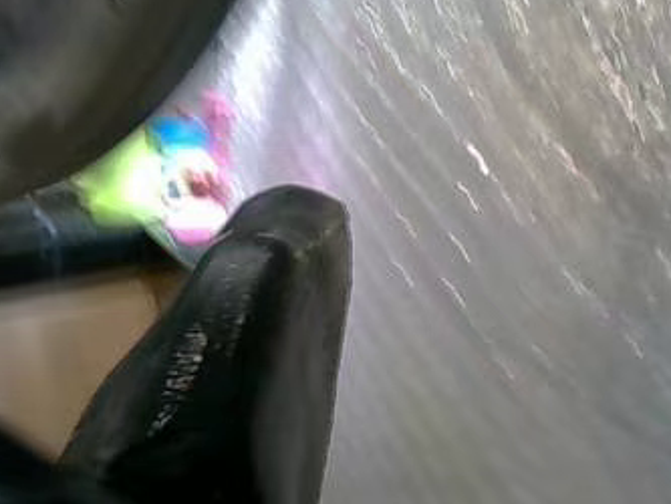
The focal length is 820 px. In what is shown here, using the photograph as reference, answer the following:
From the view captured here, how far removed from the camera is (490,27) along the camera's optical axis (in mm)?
164

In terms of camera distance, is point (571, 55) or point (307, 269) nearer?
point (307, 269)

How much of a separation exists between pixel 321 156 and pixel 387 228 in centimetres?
3.6

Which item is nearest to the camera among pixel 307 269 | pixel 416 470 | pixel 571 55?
pixel 307 269

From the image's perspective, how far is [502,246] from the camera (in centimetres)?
15.6

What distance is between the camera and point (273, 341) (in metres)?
0.07

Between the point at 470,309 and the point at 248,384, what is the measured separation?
10.3 cm

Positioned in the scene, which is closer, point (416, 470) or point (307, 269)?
point (307, 269)

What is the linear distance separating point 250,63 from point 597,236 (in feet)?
0.46

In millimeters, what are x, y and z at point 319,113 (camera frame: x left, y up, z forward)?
(4, 36, 215)

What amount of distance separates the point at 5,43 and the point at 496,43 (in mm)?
158

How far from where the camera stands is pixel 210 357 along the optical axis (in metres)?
0.07

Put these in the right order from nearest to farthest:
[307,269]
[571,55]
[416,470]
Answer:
1. [307,269]
2. [571,55]
3. [416,470]

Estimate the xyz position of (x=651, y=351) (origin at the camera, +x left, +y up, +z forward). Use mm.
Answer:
(-54, -17, 134)

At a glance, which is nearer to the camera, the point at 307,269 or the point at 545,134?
the point at 307,269

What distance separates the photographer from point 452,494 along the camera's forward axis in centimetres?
17.7

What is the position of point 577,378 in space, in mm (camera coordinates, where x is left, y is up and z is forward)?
(-45, -24, 147)

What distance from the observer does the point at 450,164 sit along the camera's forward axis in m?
0.17

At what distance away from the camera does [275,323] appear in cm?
6.9

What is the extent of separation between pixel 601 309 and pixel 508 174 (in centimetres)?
3.2

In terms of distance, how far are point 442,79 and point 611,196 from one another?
54 mm

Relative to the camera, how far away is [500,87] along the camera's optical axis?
0.16 meters

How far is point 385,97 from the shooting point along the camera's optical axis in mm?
190
